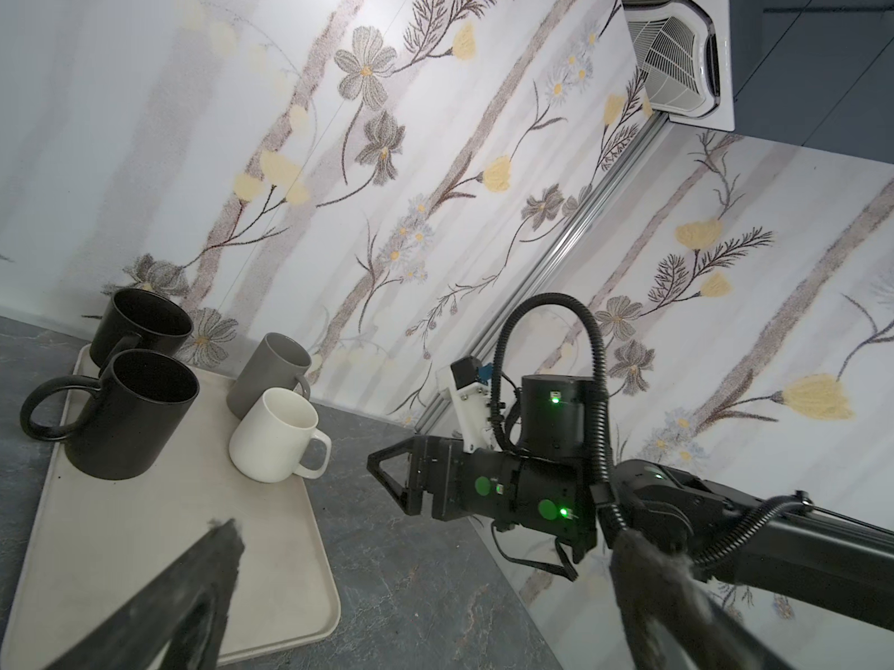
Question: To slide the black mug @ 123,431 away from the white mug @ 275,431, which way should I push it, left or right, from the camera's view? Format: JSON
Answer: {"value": "left"}

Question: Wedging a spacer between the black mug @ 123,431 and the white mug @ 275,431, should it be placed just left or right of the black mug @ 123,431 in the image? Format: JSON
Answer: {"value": "right"}

